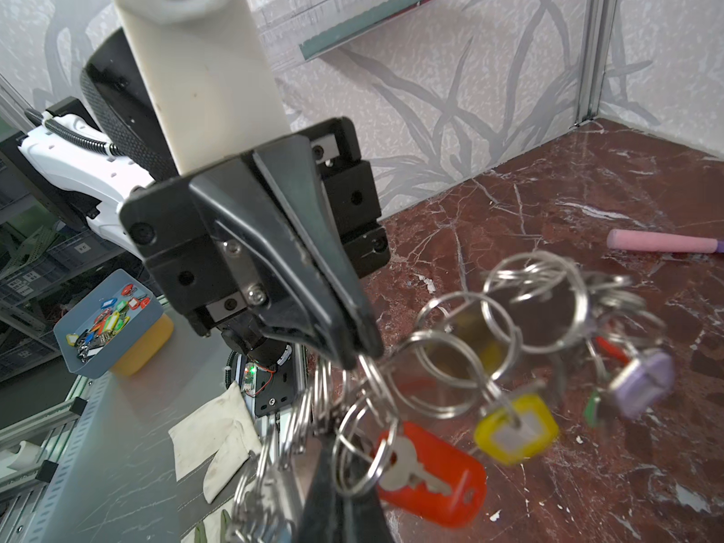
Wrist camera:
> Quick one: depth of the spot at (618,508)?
0.294 m
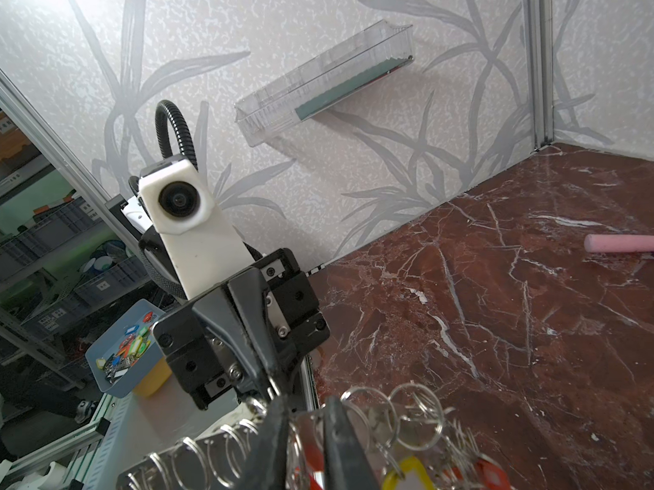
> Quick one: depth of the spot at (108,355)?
0.692 m
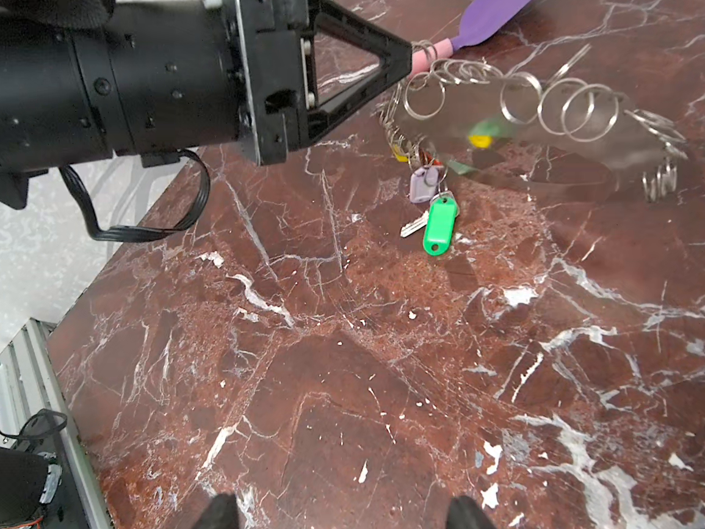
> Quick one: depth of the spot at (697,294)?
0.247 m
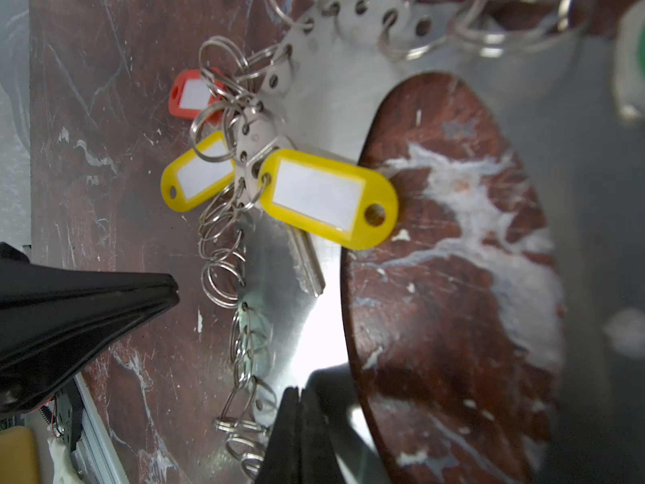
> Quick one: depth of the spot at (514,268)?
0.067 m
